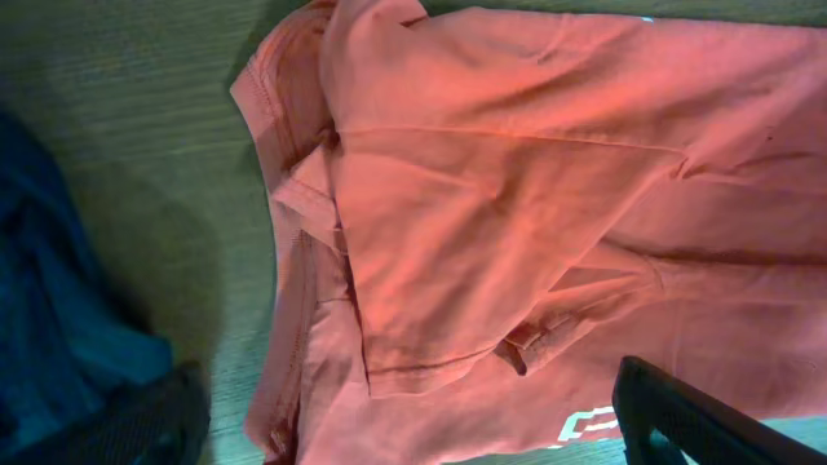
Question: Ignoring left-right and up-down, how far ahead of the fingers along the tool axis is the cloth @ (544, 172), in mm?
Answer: 155 mm

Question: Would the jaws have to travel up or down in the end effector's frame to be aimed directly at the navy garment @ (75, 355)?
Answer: Down

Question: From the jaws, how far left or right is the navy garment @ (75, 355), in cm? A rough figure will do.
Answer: Left by 16 cm

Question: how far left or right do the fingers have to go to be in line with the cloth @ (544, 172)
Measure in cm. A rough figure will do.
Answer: Right by 7 cm

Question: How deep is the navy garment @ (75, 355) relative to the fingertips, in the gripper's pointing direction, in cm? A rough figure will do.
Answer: 8 cm

